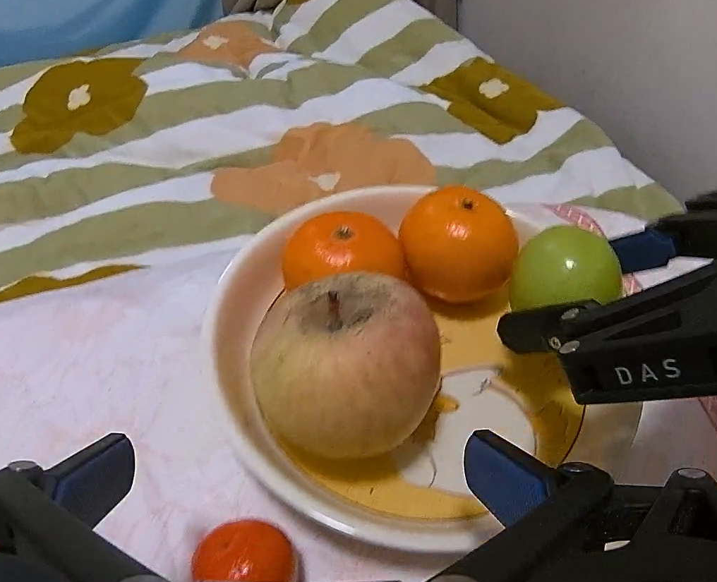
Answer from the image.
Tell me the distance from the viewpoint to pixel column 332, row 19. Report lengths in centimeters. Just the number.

96.7

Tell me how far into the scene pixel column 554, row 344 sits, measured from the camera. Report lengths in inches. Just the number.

7.4

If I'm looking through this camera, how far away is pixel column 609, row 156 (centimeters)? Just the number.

64.9

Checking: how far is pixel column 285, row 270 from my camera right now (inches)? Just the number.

9.7

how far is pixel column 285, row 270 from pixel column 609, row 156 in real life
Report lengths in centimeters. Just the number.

58.2

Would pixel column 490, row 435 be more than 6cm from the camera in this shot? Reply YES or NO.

YES

